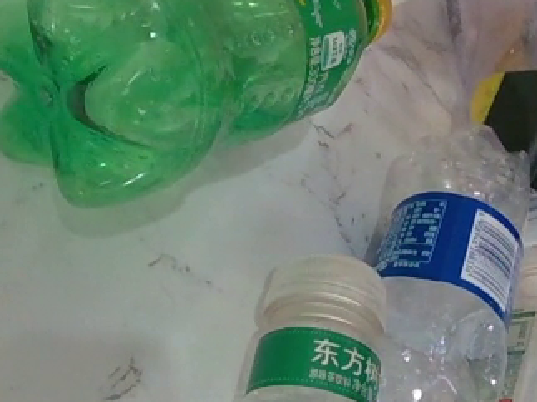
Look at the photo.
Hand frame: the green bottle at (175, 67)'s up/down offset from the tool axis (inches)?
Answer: up 0.8
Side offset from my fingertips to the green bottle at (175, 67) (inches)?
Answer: left 1.2
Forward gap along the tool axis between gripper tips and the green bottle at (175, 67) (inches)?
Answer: 2.8
